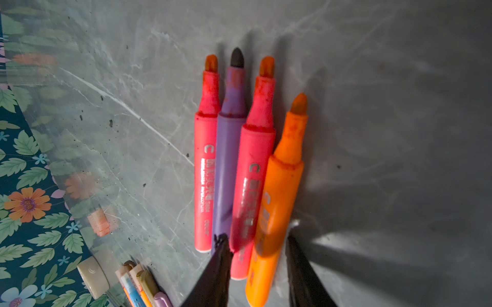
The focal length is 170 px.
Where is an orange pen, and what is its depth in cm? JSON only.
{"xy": [286, 164], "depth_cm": 6.9}
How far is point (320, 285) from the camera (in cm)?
6.1
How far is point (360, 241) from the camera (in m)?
0.074
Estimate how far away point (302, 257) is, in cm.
7.4
